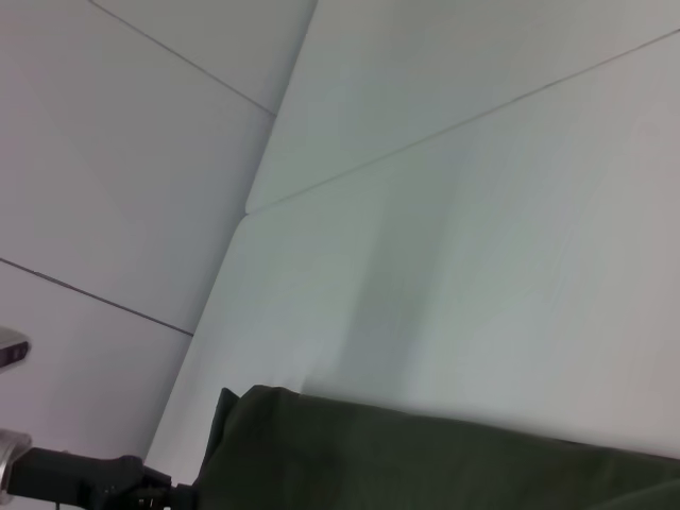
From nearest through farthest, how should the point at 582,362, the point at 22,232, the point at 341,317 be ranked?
1. the point at 582,362
2. the point at 341,317
3. the point at 22,232

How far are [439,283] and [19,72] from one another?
70.2 cm

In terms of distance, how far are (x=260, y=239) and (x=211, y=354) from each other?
17.0 cm

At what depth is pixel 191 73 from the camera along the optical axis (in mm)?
1032

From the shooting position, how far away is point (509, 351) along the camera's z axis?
42.3 cm

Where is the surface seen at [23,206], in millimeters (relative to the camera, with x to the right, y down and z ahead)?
(-437, -69, 881)

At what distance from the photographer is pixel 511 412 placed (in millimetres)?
399

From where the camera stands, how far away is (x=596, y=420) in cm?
35.0

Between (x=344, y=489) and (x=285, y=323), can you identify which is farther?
(x=285, y=323)

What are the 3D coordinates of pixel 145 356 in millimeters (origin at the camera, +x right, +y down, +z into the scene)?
(-295, 145, 950)

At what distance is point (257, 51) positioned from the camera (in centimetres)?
110.3

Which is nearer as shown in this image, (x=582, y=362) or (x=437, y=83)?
(x=582, y=362)

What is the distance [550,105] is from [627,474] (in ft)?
0.965

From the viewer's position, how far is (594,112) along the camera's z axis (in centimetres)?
46.2

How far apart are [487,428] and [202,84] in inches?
31.98

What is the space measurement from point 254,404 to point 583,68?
406 mm

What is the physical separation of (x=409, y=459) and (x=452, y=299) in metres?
0.125

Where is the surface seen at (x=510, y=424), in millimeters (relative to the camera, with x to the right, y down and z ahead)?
(100, 102, 396)

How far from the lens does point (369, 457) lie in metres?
0.476

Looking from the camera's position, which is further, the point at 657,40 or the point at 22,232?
the point at 22,232

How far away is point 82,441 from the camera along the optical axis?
0.892m

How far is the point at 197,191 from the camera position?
3.339ft

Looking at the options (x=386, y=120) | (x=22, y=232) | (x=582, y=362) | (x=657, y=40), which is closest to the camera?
(x=582, y=362)
